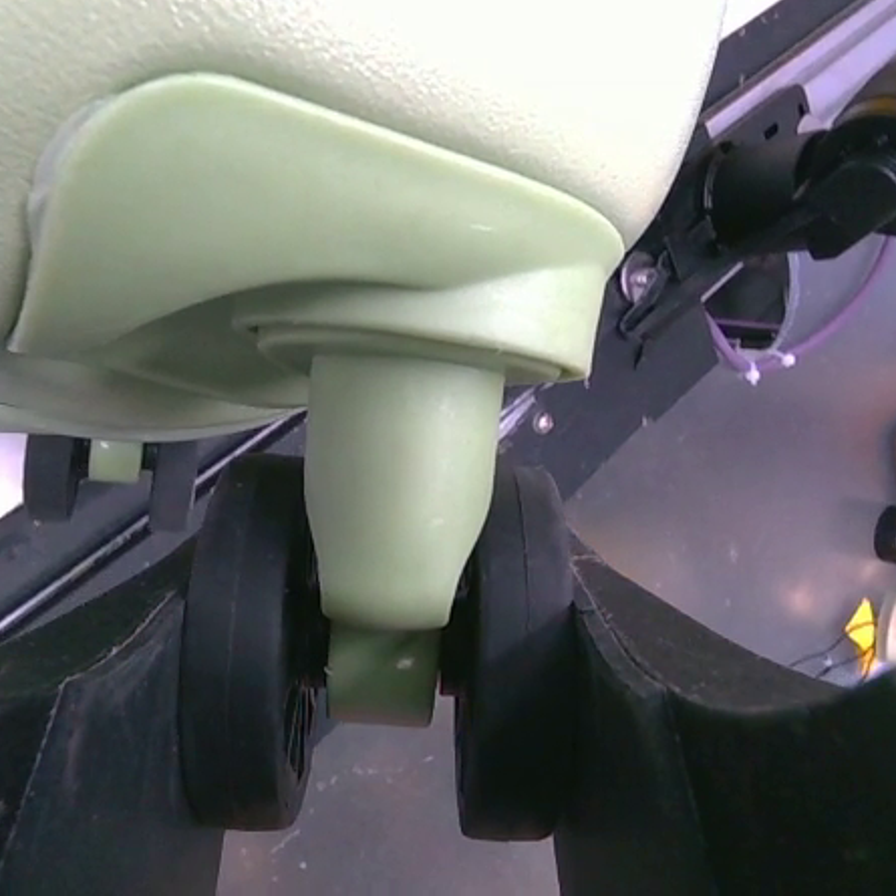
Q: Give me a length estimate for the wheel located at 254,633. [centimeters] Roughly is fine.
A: Roughly 5 cm
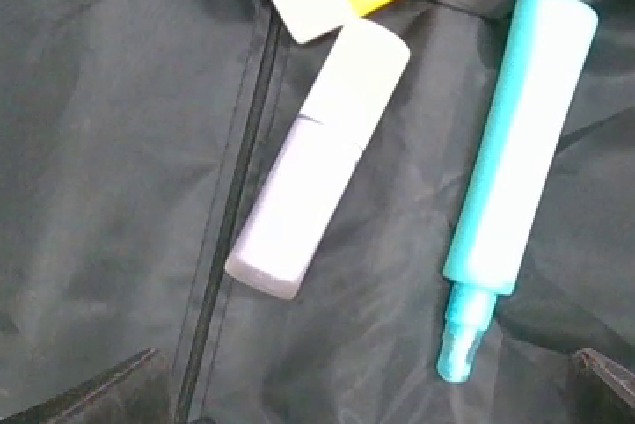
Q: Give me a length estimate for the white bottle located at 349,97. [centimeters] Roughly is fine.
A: Roughly 12 cm
